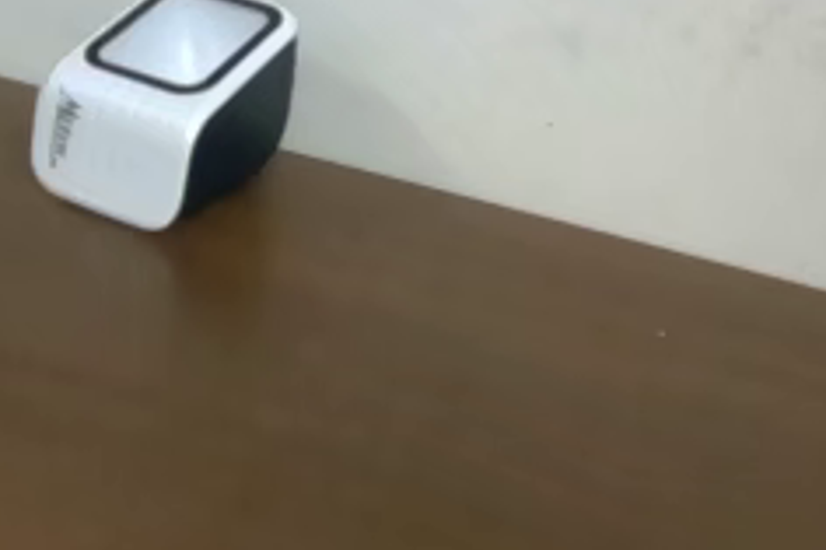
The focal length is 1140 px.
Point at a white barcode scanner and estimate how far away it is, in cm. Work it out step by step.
Pixel: (159, 120)
Opposite edges: (58, 192), (290, 18)
Size in the image = √((290 − 58)² + (192 − 18)²) = 290 px
Actual size ≈ 14.6 cm
Depth = focal length × actual size ÷ size in the image = 1140 × 14.6 ÷ 290 = 57.4 cm
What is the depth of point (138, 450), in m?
0.402
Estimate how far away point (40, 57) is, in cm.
69.0
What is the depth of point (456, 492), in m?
0.412
